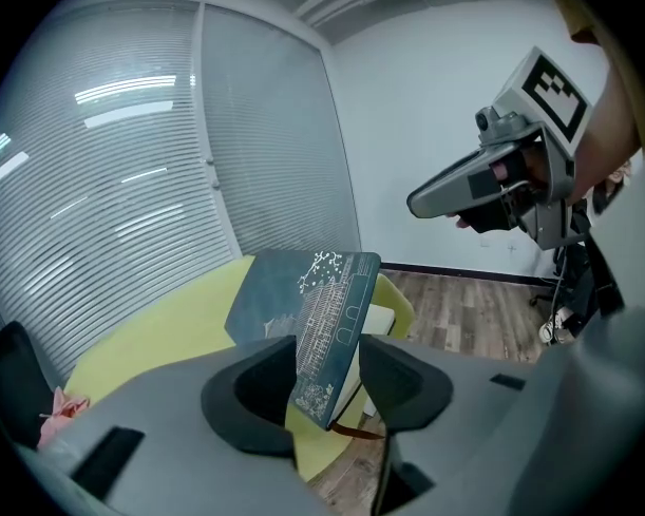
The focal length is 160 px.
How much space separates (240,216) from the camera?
0.651 meters

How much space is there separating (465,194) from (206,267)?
72.7cm

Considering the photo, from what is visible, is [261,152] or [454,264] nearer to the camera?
[261,152]

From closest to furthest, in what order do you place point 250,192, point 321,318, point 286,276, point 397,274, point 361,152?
point 321,318
point 286,276
point 250,192
point 361,152
point 397,274

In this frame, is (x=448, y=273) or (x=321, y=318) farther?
(x=448, y=273)

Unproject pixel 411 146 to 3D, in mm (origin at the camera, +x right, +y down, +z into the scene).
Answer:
(700, -897, 1011)

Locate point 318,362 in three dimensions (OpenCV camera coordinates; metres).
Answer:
(-0.004, 0.082, 0.111)

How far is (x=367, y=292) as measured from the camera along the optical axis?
11.3 centimetres

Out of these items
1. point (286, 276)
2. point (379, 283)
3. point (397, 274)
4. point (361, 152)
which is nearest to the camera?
point (286, 276)

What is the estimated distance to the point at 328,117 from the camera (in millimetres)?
1014

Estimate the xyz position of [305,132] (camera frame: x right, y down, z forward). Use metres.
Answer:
(-0.114, -0.812, 0.870)

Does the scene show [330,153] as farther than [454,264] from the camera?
No

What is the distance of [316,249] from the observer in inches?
40.86

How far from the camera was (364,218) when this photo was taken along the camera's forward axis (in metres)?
1.460

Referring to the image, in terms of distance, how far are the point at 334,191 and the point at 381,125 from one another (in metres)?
0.726

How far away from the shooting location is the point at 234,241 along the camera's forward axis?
0.623m

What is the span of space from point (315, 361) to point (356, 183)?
147.3 cm

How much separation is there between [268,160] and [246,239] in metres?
0.416

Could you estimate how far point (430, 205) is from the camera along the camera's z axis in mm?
113

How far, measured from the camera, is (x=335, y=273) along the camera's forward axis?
13.0 cm

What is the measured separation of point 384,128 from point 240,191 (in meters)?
1.233

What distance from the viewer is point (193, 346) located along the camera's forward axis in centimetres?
19.3

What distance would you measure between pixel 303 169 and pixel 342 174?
1.436 ft
